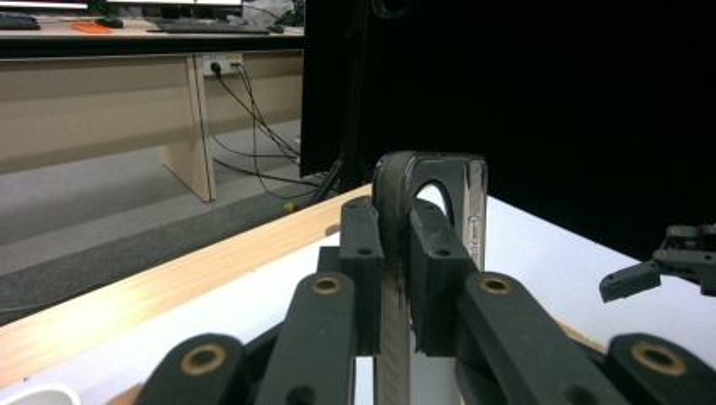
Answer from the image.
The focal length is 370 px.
For pixel [151, 159] and pixel [499, 184], whose distance to the camera is larger? Answer: pixel [151, 159]
Roughly how far is the spot at pixel [431, 172] from pixel [178, 199] in the actual scene, in cm? A rough figure will do. Say it as you would aloud. Answer: one hundred eighty-five centimetres
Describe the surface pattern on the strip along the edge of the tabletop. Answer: Light wood grain
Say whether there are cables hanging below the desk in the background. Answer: Yes, dark cables hang there.
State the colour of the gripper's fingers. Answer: The gripper's fingers are black.
